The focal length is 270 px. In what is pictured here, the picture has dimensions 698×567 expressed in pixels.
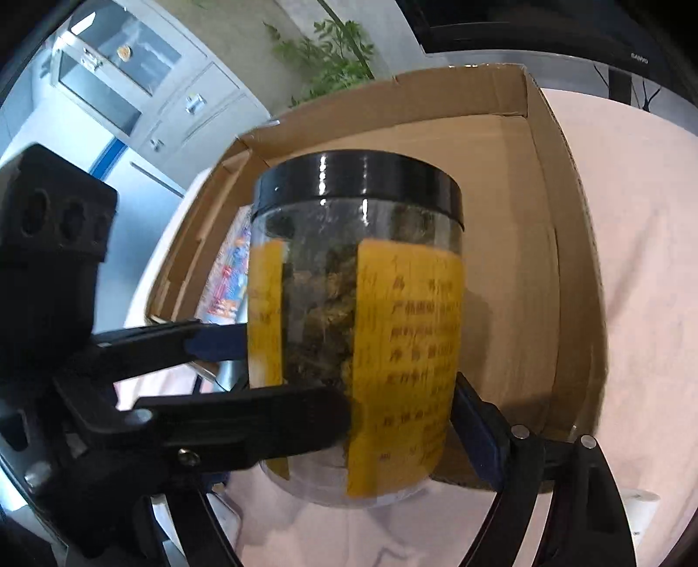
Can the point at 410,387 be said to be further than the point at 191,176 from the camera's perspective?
No

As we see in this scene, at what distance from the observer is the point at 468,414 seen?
0.085 meters

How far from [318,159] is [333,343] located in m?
0.056

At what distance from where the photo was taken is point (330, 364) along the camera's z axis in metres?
0.075

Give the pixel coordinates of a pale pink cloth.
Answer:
[632, 261]

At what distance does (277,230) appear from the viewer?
0.081 meters

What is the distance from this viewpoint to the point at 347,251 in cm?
7.4

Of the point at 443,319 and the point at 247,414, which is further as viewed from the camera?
the point at 443,319

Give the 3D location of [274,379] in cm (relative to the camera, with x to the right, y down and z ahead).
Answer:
(-2.4, 2.7, 8.1)

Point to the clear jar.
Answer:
(358, 331)

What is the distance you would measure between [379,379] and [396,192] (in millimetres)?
55

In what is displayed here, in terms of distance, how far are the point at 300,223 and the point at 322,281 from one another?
1.9 centimetres

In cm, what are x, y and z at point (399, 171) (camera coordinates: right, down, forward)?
(1.6, -3.9, 7.5)

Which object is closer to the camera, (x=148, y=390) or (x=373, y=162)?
(x=373, y=162)

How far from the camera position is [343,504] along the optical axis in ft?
0.252

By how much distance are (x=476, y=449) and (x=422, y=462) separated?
0.021 metres

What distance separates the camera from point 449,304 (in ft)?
0.278

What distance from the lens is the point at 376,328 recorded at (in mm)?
74

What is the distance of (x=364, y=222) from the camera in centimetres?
7.4
